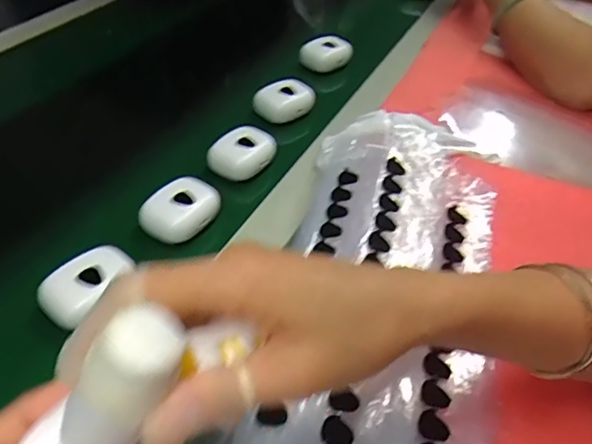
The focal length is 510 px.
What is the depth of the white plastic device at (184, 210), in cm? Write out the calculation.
Opposite edges: (151, 237), (208, 184)
Real span ≈ 6.1 cm
Span in pixels = √((208 - 151)² + (237 - 184)²) = 78 px
Depth = focal length × real span / span in pixels = 510 × 6.1 / 78 = 39.9 cm
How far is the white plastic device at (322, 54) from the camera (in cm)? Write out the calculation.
Opposite edges: (299, 54), (353, 54)
Real span ≈ 6.4 cm
Span in pixels = 353 - 299 = 54 px
Depth = focal length × real span / span in pixels = 510 × 6.4 / 54 = 60.4 cm
